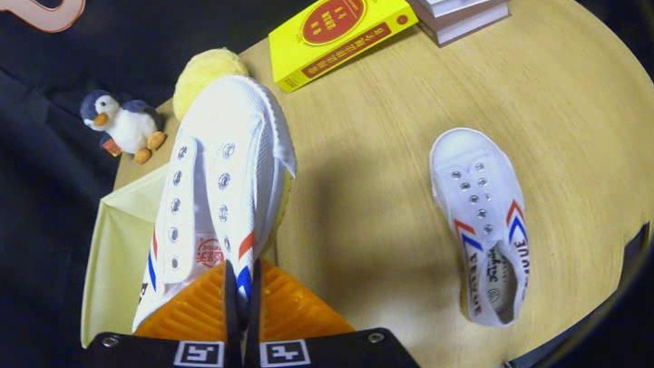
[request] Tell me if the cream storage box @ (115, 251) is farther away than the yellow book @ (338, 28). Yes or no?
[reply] no
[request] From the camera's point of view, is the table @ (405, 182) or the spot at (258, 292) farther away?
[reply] the table @ (405, 182)
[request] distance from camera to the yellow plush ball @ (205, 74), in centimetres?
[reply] 45.6 centimetres
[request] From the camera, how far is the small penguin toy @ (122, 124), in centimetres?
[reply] 55.3 centimetres
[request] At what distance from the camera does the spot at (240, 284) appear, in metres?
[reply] 0.119 metres
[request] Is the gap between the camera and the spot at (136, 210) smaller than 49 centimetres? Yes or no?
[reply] yes
